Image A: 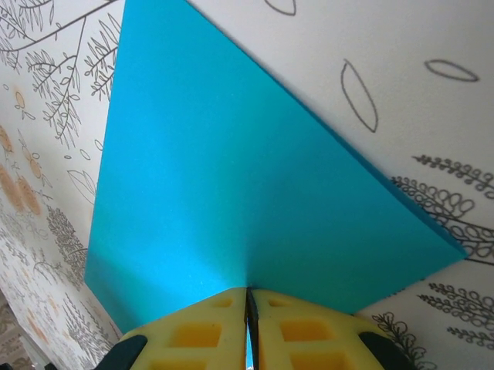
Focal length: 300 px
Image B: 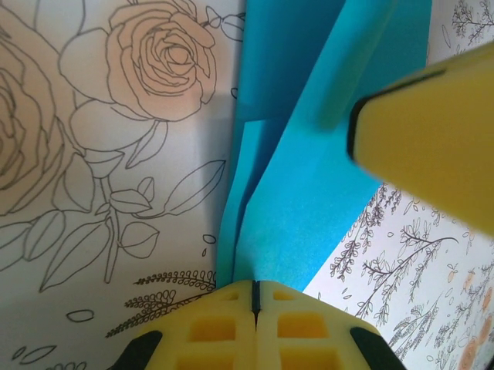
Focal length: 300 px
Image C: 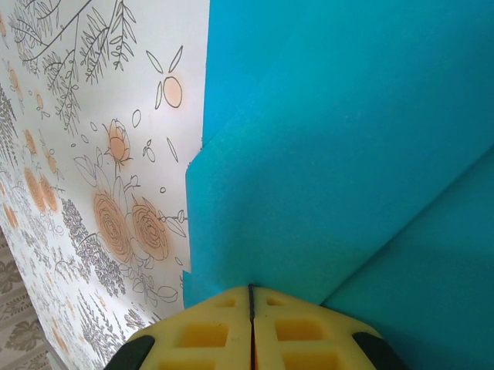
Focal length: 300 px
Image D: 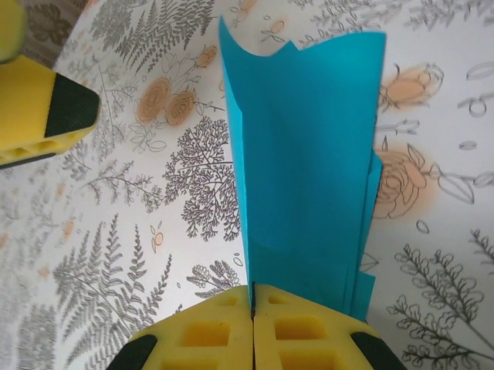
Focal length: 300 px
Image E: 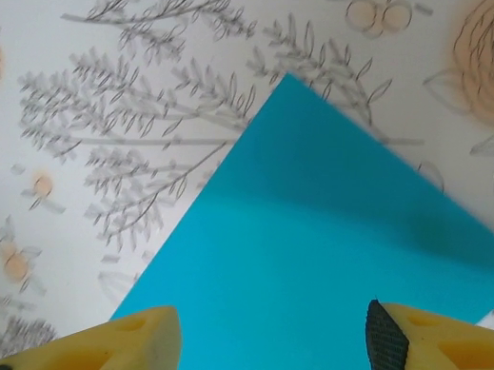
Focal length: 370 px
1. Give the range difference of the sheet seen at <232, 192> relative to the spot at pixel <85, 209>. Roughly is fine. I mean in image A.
About -7 cm.
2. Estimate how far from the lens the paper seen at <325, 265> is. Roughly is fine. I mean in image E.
About 12 cm.
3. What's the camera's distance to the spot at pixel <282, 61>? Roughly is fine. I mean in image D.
About 15 cm.
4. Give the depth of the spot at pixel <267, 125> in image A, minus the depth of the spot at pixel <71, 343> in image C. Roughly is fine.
-32 cm.
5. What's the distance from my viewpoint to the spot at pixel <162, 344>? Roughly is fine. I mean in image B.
About 6 cm.
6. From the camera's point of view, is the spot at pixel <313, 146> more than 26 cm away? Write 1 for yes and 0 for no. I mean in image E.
0
